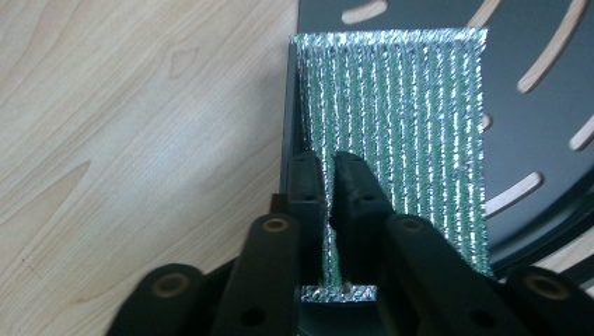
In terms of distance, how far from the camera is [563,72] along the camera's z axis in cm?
15.6

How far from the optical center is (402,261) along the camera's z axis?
0.207 feet

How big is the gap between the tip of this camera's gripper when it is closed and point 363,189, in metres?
0.030

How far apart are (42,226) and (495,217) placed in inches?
9.44

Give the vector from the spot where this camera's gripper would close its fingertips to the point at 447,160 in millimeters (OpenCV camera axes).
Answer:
(53, -11, 13)

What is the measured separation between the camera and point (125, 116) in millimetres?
161

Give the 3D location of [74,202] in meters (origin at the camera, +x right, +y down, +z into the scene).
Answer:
(-0.119, 0.018, 0.162)

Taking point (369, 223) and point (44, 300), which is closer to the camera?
point (369, 223)

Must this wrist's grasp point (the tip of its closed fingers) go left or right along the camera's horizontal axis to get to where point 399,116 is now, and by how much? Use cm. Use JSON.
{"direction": "right", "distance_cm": 3.4}

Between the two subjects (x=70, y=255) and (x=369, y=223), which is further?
(x=70, y=255)

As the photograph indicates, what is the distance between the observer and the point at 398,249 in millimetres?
65

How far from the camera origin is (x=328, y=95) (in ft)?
0.424

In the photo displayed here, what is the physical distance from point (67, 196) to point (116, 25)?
95 mm

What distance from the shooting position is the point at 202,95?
6.30 inches

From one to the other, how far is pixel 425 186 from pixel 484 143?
2.21 inches

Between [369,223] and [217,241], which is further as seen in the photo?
[217,241]

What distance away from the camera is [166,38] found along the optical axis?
160mm

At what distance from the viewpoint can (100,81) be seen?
0.161 m

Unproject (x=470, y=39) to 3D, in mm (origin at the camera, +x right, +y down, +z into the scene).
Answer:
(70, -52, 123)

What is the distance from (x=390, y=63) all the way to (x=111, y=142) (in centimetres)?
14.5

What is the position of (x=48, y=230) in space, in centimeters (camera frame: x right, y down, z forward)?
(-13.4, 3.3, 16.2)

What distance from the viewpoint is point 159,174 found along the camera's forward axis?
0.528 ft

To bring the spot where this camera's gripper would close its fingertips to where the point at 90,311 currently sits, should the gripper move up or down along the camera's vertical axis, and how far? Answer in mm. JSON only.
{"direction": "down", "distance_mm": 70}

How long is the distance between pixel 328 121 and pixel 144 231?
0.371 ft
